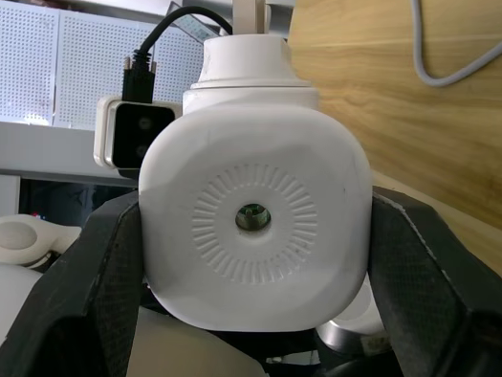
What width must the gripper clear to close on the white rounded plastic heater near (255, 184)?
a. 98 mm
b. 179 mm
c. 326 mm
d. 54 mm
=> d
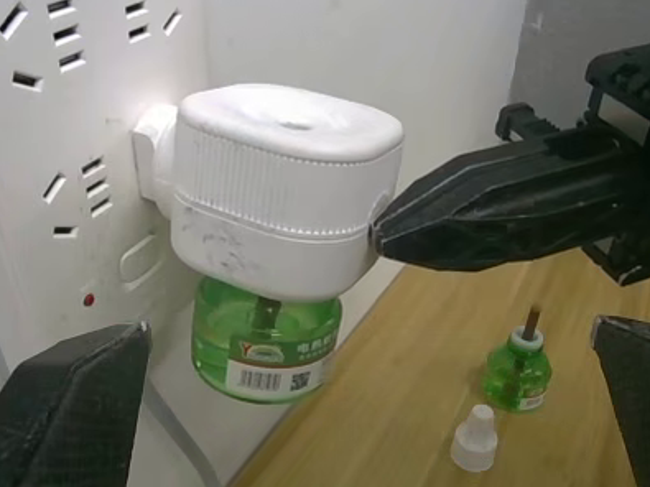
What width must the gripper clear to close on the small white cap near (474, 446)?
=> 24 mm.
